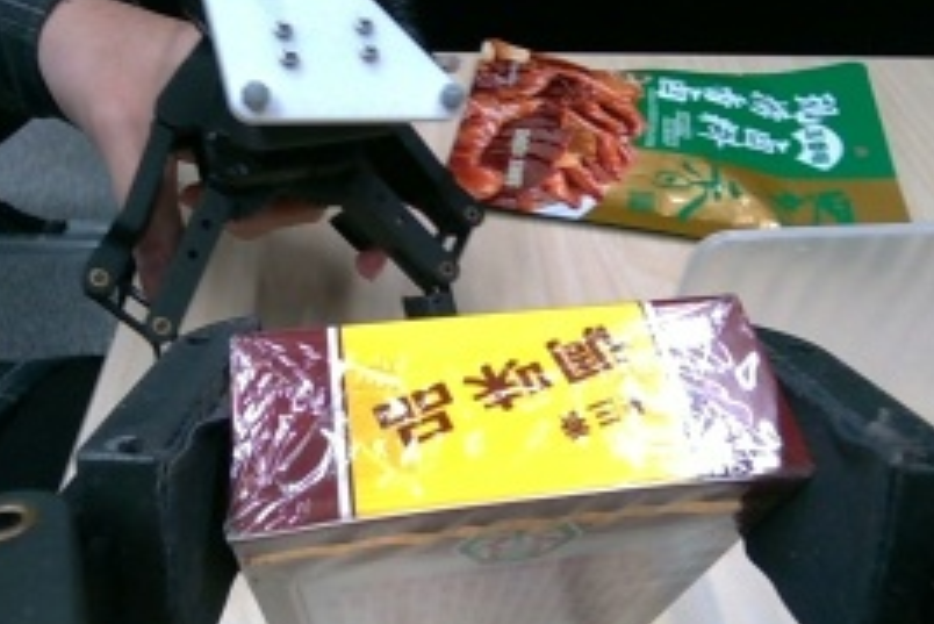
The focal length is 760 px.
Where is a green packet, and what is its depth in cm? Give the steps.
Location: (677, 151)
Endpoints: (456, 131), (891, 156)
Span in the image = √((891 − 456)² + (156 − 131)²) = 436 px
Physical span ≈ 23.1 cm
Depth = focal length × physical span ÷ span in the image = 760 × 23.1 ÷ 436 = 40.3 cm
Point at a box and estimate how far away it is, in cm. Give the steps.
Location: (503, 472)
Endpoints: (232, 535), (787, 491)
Span in the image = √((787 − 232)² + (535 − 491)²) = 557 px
Physical span ≈ 5.6 cm
Depth = focal length × physical span ÷ span in the image = 760 × 5.6 ÷ 557 = 7.6 cm
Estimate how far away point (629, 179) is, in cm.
39.1
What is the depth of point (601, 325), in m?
0.08
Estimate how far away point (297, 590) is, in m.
0.08
